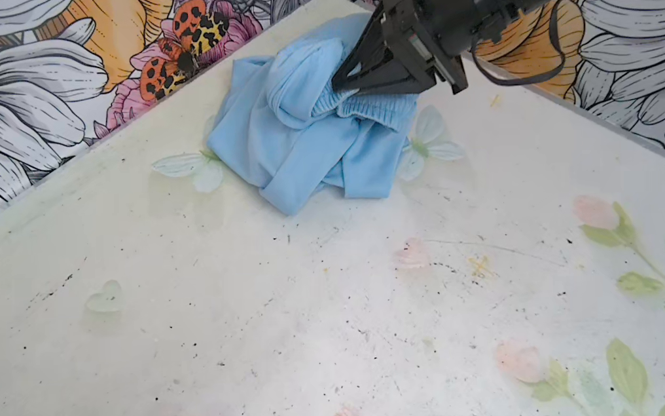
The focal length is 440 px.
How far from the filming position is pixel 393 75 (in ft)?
1.269

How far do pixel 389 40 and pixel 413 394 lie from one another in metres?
0.262

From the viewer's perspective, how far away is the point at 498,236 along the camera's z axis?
451mm

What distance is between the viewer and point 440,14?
0.349 m

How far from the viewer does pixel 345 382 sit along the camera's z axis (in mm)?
362

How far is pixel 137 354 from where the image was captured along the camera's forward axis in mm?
374

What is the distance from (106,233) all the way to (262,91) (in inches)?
8.61

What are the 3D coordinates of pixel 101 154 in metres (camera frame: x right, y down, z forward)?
(-0.270, -0.056, 0.512)

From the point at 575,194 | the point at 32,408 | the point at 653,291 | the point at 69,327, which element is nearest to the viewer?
the point at 32,408

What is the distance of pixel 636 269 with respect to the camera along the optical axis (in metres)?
0.429

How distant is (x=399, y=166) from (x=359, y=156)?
5.6cm

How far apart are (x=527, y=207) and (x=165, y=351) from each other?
38.3cm

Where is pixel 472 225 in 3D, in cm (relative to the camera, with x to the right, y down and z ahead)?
(14.2, 1.9, 45.8)

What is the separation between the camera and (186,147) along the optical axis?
52.1 centimetres

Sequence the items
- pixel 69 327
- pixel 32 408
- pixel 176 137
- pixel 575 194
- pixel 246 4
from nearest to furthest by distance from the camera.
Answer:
1. pixel 32 408
2. pixel 69 327
3. pixel 575 194
4. pixel 176 137
5. pixel 246 4

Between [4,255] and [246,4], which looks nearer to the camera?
[4,255]

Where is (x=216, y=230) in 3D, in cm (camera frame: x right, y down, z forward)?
(-12.1, 2.3, 45.3)

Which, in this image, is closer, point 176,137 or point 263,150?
point 263,150

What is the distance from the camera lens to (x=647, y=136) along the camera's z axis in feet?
1.946

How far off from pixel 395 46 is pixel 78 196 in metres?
0.364

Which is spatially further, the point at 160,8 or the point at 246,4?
the point at 246,4

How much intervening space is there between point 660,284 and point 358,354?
0.959 feet

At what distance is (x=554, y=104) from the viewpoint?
565 mm
